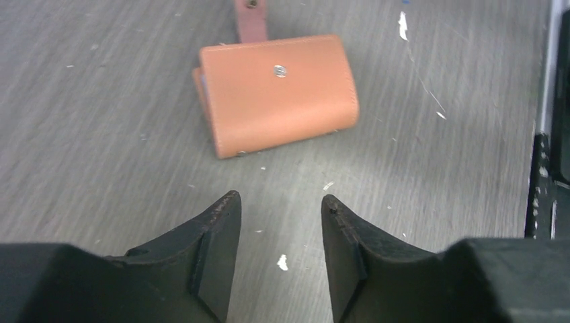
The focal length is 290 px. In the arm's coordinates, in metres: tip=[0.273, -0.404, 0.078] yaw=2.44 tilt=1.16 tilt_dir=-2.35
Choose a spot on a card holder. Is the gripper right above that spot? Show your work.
Card holder: at (275, 87)
Spot straight below the gripper: (267, 211)
Error right in the image ≈ 0.002 m
Error up in the image ≈ 0.083 m
Image right, in the arm's axes = (cos(yaw), sin(yaw)) = (cos(2.44), sin(2.44)) = (-0.764, 0.645)
Image up, in the arm's axes = (-sin(yaw), cos(yaw)) = (-0.645, -0.764)
Move = error right × image right + error up × image up = 0.002 × (-0.764, 0.645) + 0.083 × (-0.645, -0.764) = (-0.055, -0.062) m
Target = tip + move = (0.273, -0.404) + (-0.055, -0.062) = (0.218, -0.466) m
Length of the move = √((-0.055)² + (-0.062)²) = 0.083 m
Lined up (within 0.02 m)? 0.083 ≥ 0.02, so no
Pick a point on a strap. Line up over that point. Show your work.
Strap: at (258, 30)
Spot straight below the gripper: (267, 211)
Error right in the image ≈ -0.012 m
Error up in the image ≈ 0.133 m
Image right, in the arm's axes = (cos(yaw), sin(yaw)) = (cos(2.44), sin(2.44)) = (-0.764, 0.645)
Image up, in the arm's axes = (-sin(yaw), cos(yaw)) = (-0.645, -0.764)
Move = error right × image right + error up × image up = -0.012 × (-0.764, 0.645) + 0.133 × (-0.645, -0.764) = (-0.077, -0.109) m
Target = tip + move = (0.273, -0.404) + (-0.077, -0.109) = (0.196, -0.513) m
Length of the move = √((-0.077)² + (-0.109)²) = 0.133 m
Lined up already (within 0.02 m)? 0.133 ≥ 0.02, so no
